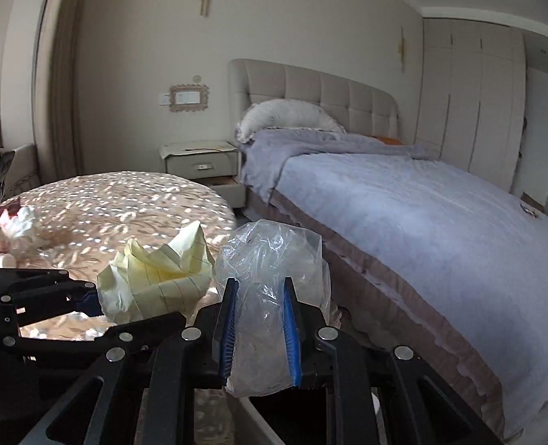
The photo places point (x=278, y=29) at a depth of 152.0 cm.
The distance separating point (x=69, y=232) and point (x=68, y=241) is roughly 3.9 cm.
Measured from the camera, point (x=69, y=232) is 32.8 cm away.
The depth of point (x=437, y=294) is 51.6 cm.
